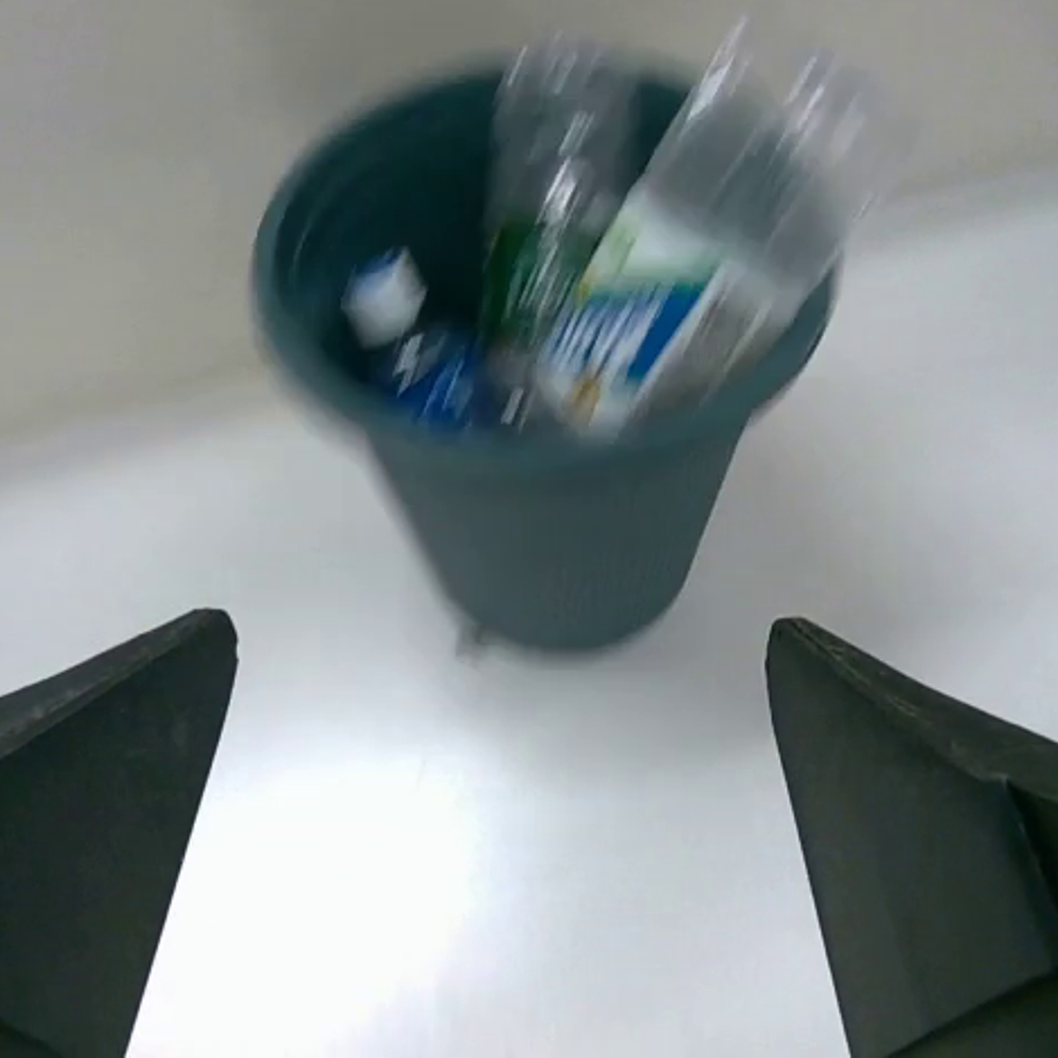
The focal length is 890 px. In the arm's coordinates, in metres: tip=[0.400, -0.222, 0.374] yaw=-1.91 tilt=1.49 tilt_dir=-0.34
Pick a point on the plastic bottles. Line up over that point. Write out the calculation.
Plastic bottles: at (655, 314)
Where the gripper would land: (543, 966)
Error right in the image ≈ 0.045 m
Error up in the image ≈ 0.157 m
Image right, in the arm's axes = (cos(yaw), sin(yaw)) = (cos(-1.91), sin(-1.91)) = (-0.333, -0.943)
Image up, in the arm's axes = (-sin(yaw), cos(yaw)) = (0.943, -0.333)
Move = error right · image right + error up · image up = 0.045 · (-0.333, -0.943) + 0.157 · (0.943, -0.333) = (0.133, -0.095) m
Target = tip + move = (0.400, -0.222) + (0.133, -0.095) = (0.533, -0.317) m
Distance to move = √(0.133² + (-0.095)²) = 0.163 m
Lined up before moving (within 0.02 m)? 0.163 ≥ 0.02, so no
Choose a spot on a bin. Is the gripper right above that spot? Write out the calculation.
Bin: at (560, 540)
Where the gripper would land: (543, 966)
Error right in the image ≈ 0.012 m
Error up in the image ≈ 0.135 m
Image right, in the arm's axes = (cos(yaw), sin(yaw)) = (cos(-1.91), sin(-1.91)) = (-0.333, -0.943)
Image up, in the arm's axes = (-sin(yaw), cos(yaw)) = (0.943, -0.333)
Move = error right · image right + error up · image up = 0.012 · (-0.333, -0.943) + 0.135 · (0.943, -0.333) = (0.123, -0.056) m
Target = tip + move = (0.400, -0.222) + (0.123, -0.056) = (0.523, -0.278) m
Distance to move = √(0.123² + (-0.056)²) = 0.135 m
Lined up (within 0.02 m)? 0.135 ≥ 0.02, so no
